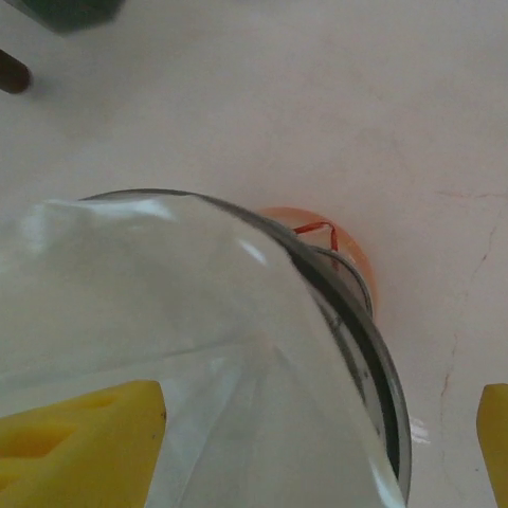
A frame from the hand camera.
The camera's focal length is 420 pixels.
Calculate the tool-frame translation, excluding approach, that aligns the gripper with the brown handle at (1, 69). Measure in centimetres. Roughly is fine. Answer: It's 17 centimetres to the left and 6 centimetres up.
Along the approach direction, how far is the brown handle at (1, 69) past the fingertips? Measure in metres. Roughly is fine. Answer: Around 0.17 metres to go.
